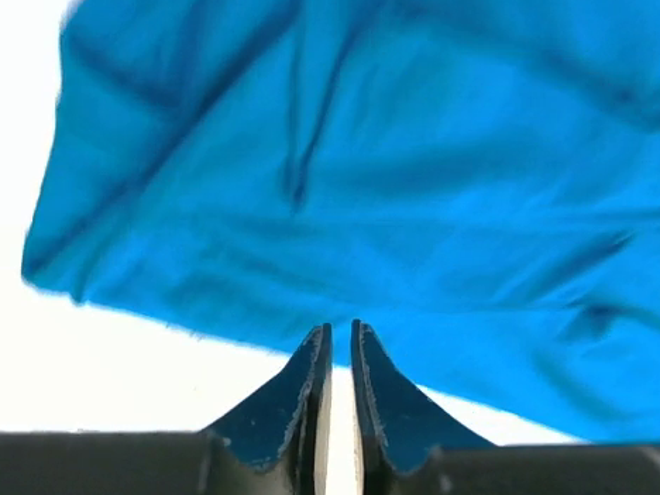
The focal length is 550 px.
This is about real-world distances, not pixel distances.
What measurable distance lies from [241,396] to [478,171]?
0.140 metres

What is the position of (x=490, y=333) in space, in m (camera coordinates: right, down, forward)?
(0.077, 0.041, 0.261)

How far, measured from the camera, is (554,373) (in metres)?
0.292

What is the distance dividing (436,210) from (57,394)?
0.543ft

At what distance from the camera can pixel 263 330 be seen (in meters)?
0.221

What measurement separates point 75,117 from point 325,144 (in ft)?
0.250

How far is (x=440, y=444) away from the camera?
0.243ft

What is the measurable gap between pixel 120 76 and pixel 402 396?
0.410ft

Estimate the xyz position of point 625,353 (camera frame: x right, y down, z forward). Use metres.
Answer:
(0.166, 0.059, 0.302)

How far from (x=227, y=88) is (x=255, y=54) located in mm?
13

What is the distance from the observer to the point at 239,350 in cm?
23.1

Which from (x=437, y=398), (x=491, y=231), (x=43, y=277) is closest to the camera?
(x=43, y=277)

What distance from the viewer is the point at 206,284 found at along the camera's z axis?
20.3cm

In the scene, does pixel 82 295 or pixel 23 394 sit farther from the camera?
pixel 23 394

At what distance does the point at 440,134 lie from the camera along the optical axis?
19.9 cm

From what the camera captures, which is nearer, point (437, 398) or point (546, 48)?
point (546, 48)

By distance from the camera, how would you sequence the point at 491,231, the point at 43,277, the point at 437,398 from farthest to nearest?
the point at 437,398
the point at 491,231
the point at 43,277

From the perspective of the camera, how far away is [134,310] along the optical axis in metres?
0.201

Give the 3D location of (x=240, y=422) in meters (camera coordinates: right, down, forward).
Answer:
(-0.014, 0.027, 0.083)

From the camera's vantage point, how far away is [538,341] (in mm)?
275

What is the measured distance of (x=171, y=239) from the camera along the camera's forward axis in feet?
0.620

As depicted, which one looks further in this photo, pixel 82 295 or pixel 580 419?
pixel 580 419
